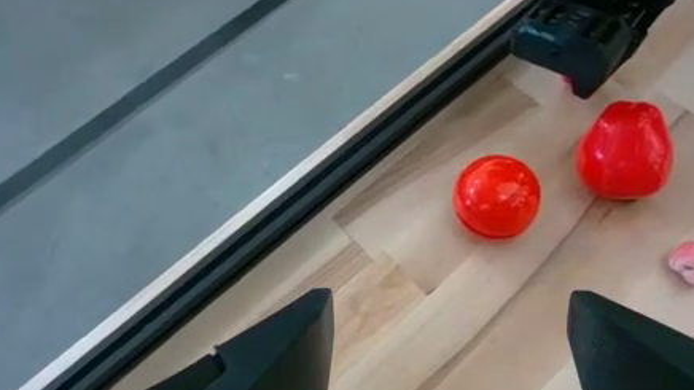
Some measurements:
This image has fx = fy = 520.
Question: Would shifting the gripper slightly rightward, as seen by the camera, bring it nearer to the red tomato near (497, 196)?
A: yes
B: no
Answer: A

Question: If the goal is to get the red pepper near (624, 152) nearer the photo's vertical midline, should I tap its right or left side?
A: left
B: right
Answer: B

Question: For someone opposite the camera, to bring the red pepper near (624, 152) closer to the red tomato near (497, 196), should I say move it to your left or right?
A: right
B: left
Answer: A

